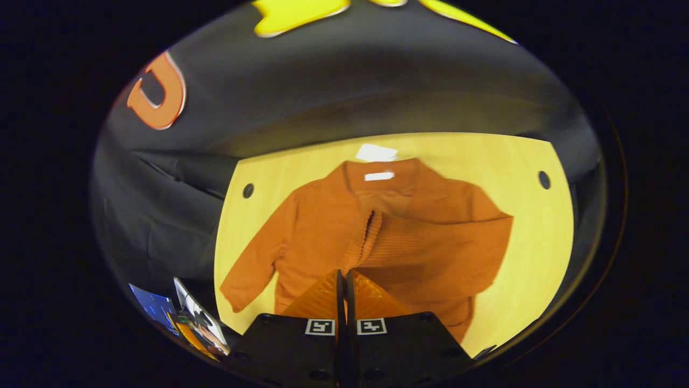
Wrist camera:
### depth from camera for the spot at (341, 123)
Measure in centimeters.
That's 36 centimeters.

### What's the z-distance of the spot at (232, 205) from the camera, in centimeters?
The camera is 53 centimeters from the spot at (232, 205).

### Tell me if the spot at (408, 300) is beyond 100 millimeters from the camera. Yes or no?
yes

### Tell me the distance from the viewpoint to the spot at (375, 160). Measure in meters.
It's roughly 0.39 meters from the lens.

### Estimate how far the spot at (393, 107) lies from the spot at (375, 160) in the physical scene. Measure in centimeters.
Around 15 centimeters.

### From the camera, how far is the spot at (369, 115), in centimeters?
33 centimeters or so.

